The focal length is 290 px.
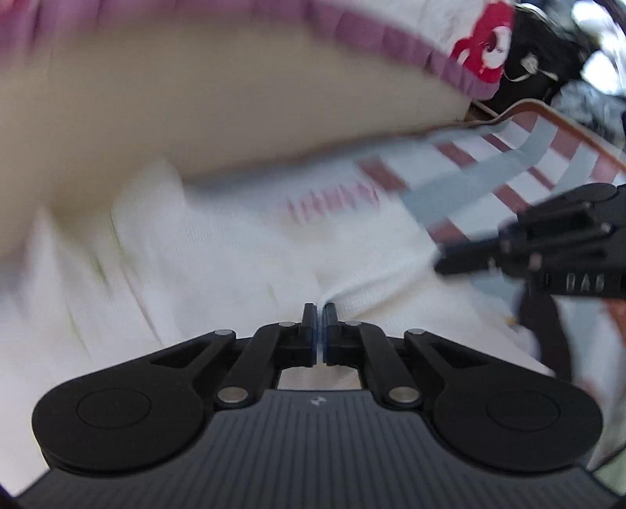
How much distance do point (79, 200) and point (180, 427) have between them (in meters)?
0.290

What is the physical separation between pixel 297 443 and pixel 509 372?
0.196 feet

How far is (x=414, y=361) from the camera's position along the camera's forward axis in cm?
8.8

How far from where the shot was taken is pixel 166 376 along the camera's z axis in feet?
0.216

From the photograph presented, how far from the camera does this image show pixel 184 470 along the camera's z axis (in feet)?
0.127

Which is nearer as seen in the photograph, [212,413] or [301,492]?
[301,492]

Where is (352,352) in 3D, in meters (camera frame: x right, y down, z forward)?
(0.013, 0.033, 0.102)

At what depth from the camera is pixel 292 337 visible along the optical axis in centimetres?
10.9

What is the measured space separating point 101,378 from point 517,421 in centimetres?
10.5

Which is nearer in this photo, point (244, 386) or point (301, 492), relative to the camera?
point (301, 492)

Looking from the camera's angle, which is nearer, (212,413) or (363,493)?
(363,493)

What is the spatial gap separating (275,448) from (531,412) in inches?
2.30

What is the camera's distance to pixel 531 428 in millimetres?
43

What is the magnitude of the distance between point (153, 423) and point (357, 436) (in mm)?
44

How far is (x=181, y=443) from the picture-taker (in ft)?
0.147

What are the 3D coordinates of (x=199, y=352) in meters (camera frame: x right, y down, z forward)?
(-0.040, 0.031, 0.089)

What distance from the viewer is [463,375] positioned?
0.067 metres

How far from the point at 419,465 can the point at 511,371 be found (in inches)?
1.69

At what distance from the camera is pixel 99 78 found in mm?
157

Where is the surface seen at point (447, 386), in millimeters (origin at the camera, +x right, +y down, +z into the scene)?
(33, 32, 63)

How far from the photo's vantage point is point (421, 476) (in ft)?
0.127
